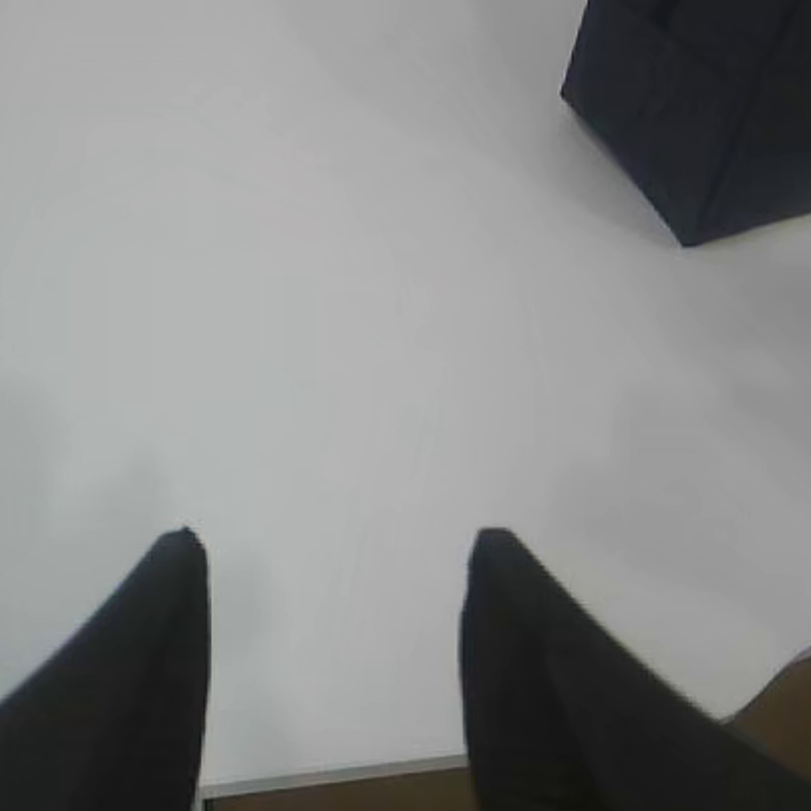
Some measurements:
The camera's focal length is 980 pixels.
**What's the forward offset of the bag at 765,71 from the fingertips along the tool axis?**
Something like 229 millimetres.

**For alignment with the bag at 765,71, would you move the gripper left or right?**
My answer: right.

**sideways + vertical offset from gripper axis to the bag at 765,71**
Go 138 millimetres to the right and 42 millimetres up.

